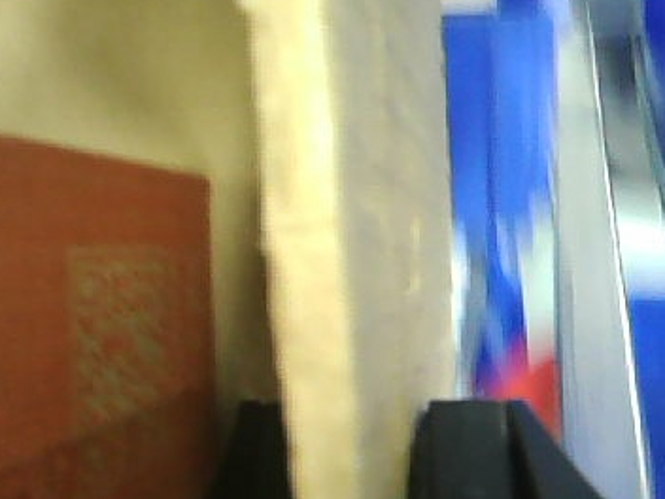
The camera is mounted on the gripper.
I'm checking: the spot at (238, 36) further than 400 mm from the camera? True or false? false
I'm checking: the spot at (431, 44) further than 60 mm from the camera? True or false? true
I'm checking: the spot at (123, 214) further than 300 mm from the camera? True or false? false
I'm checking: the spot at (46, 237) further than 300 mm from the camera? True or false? false
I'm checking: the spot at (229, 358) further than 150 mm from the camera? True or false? true
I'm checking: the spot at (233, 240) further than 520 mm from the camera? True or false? false
